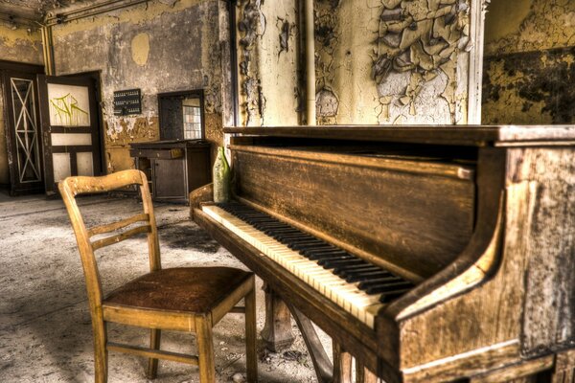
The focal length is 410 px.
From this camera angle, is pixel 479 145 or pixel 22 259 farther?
pixel 22 259

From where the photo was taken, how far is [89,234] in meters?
1.71

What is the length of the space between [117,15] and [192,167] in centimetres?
373

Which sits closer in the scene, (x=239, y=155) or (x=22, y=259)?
(x=239, y=155)

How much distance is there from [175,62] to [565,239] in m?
7.68

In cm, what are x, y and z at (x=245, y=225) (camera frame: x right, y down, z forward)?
(-19, 15, 185)

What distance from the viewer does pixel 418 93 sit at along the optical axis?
4965mm

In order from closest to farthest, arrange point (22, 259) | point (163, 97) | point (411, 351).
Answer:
point (411, 351), point (22, 259), point (163, 97)

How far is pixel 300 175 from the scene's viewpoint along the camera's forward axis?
5.58ft

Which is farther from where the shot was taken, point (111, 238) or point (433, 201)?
point (111, 238)

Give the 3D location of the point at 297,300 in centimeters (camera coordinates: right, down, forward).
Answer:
(3, 32, 120)

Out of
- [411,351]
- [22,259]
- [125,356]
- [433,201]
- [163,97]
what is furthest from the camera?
[163,97]

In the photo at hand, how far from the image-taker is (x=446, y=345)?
81 centimetres

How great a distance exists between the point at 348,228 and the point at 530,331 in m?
0.63

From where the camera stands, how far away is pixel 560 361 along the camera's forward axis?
924mm

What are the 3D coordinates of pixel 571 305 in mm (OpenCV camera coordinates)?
(653, 263, 936)

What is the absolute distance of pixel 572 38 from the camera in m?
6.32

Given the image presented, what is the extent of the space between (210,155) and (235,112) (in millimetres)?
2211

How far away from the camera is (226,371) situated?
7.20 ft

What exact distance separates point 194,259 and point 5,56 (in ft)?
25.1

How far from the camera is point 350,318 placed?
963 millimetres

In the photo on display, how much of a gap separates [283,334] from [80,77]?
8.41 m

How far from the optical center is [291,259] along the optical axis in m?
1.33
